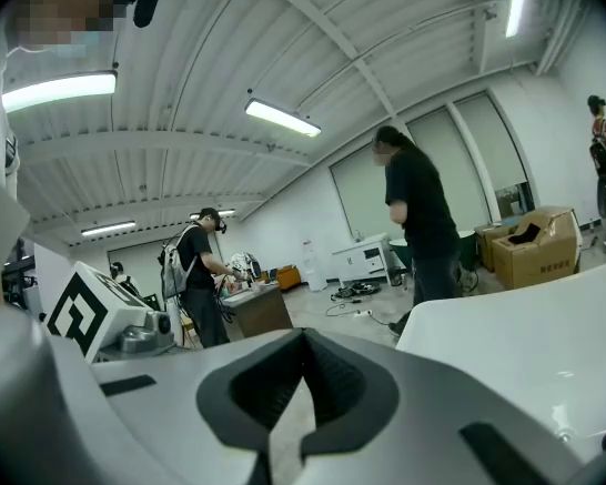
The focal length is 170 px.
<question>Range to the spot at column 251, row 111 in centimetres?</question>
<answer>156</answer>
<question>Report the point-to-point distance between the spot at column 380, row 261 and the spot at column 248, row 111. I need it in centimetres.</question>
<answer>290</answer>
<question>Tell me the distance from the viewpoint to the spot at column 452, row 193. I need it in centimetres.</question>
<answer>225</answer>
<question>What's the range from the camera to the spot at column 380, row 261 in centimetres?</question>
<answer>276</answer>
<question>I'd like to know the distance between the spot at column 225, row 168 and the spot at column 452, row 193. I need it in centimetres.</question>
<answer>419</answer>
